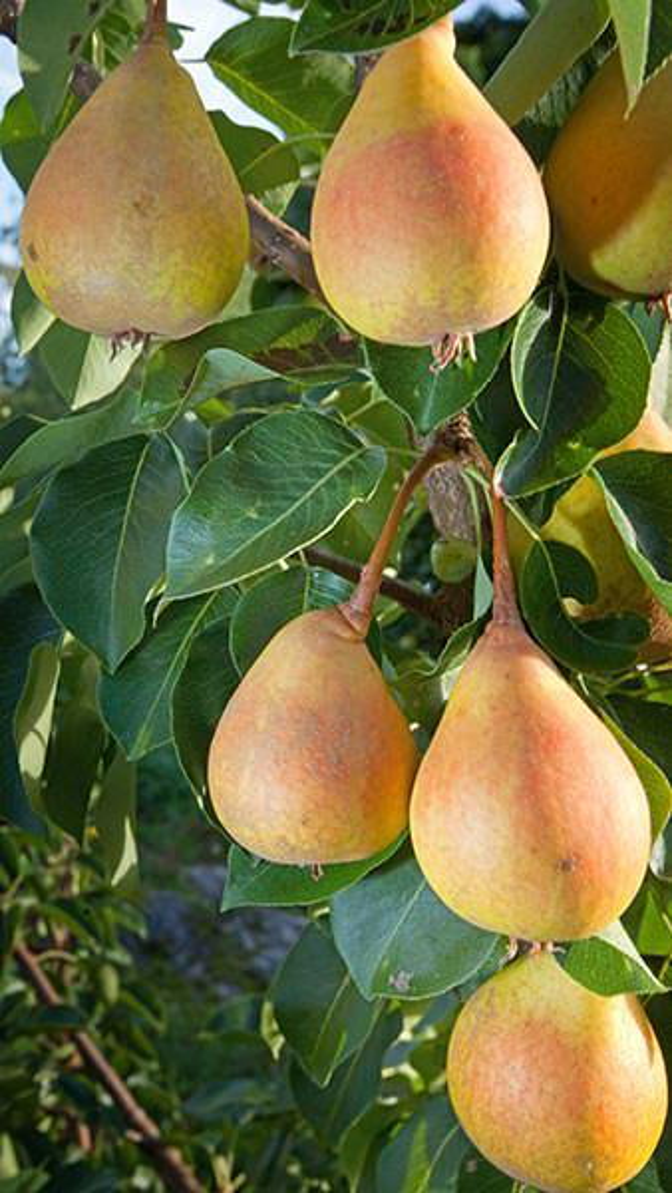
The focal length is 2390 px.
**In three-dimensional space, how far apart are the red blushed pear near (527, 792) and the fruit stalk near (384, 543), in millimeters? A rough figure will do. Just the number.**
97

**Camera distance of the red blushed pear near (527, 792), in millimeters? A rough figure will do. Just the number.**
574

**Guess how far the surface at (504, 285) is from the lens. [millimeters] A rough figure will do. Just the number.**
577

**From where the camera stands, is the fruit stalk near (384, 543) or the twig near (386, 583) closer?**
fruit stalk

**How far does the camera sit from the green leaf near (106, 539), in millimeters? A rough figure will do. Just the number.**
727

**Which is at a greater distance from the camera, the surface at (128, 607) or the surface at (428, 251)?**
surface at (128, 607)

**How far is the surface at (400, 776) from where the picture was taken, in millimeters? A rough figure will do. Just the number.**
611

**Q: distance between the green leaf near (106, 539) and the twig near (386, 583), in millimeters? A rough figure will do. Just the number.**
94

